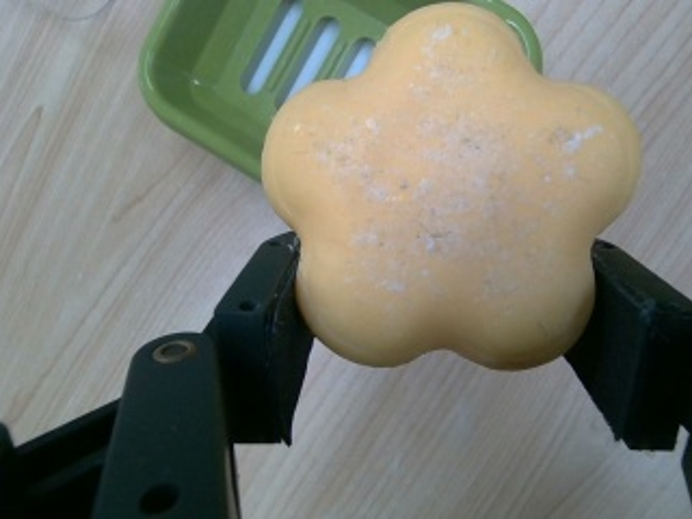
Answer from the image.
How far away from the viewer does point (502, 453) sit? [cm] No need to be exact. 19 cm.
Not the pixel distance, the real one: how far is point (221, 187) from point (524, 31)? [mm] 135 mm.
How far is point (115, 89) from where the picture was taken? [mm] 217 mm.
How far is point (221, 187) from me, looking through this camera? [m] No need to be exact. 0.21 m.
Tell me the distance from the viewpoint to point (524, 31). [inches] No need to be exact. 5 in.
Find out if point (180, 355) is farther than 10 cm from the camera No.
